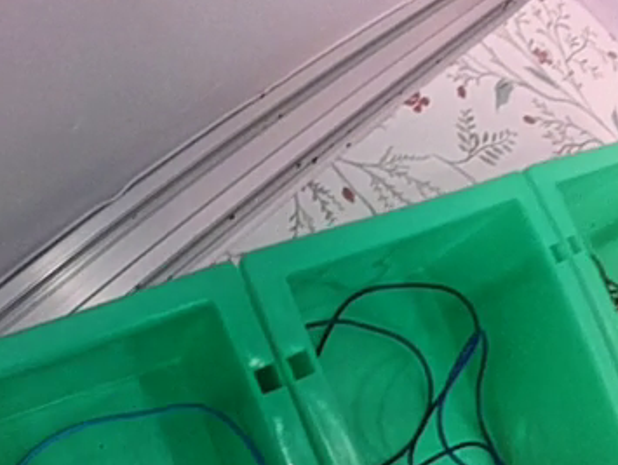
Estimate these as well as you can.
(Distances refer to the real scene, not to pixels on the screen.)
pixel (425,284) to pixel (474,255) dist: 3.0 cm
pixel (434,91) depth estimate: 33.3 cm
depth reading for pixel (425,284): 26.0 cm
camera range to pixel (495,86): 35.5 cm
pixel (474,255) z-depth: 24.0 cm
